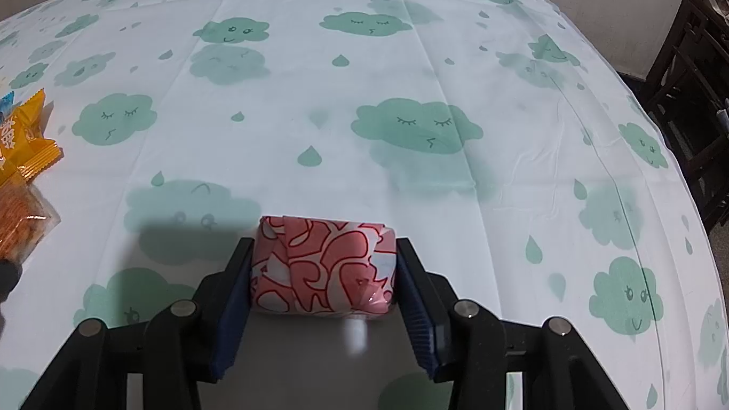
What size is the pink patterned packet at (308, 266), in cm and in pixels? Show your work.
True span ≈ 4.6 cm
Edges: (252, 262), (394, 273)
Span in pixels = √((394 - 252)² + (273 - 262)²) = 142 px
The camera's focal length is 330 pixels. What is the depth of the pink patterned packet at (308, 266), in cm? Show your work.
Depth = focal length × true span / span in pixels = 330 × 4.6 / 142 = 10.7 cm
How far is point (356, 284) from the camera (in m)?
0.098
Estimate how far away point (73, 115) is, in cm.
18.6
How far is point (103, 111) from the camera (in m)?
0.186
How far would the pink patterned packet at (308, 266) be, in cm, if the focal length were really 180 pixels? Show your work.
Depth = focal length × true span / span in pixels = 180 × 4.6 / 142 = 5.8 cm
